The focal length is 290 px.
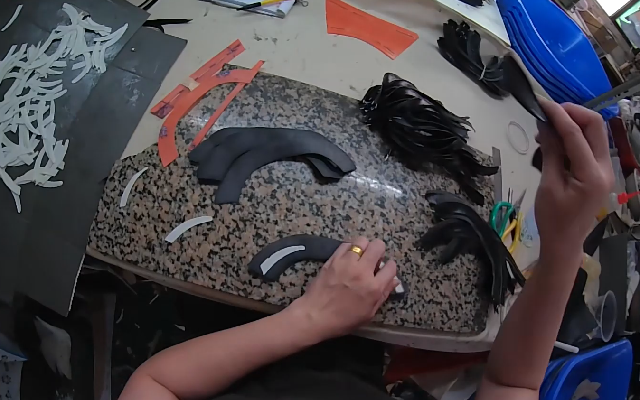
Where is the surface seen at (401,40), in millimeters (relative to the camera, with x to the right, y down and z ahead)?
(177, -356, 563)

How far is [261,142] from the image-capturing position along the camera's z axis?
1.307ft

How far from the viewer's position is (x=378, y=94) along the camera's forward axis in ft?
1.46

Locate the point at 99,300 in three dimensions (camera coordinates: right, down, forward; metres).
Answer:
(-0.693, 0.302, 0.680)

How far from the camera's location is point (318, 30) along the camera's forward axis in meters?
0.52

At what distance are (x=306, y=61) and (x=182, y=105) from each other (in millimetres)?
232

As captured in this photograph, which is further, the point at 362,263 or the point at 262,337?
the point at 362,263

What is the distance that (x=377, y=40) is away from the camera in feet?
1.79

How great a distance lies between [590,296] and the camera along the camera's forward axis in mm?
496

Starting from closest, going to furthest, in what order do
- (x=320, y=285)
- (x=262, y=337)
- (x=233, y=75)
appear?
(x=262, y=337) → (x=320, y=285) → (x=233, y=75)

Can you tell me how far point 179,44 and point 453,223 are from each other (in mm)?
578

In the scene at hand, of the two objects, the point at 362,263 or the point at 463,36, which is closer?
the point at 362,263

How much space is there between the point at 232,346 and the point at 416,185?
1.176ft

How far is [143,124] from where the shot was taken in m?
0.40

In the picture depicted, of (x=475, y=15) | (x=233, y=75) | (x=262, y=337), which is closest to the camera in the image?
(x=262, y=337)

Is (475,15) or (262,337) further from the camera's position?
(475,15)

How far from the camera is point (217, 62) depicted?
1.483 ft

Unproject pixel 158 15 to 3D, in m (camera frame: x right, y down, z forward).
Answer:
(-0.338, -0.387, 0.449)

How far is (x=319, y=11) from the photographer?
1.759 ft

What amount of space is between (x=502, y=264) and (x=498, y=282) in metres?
0.04

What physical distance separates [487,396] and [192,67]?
0.67m

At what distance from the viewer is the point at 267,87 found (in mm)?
446

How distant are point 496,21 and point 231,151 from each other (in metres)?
0.73
